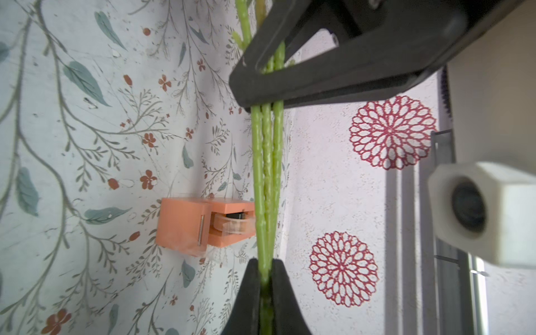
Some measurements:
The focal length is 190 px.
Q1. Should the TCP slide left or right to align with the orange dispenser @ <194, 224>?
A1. left

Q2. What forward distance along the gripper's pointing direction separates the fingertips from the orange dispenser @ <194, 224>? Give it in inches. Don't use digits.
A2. three inches

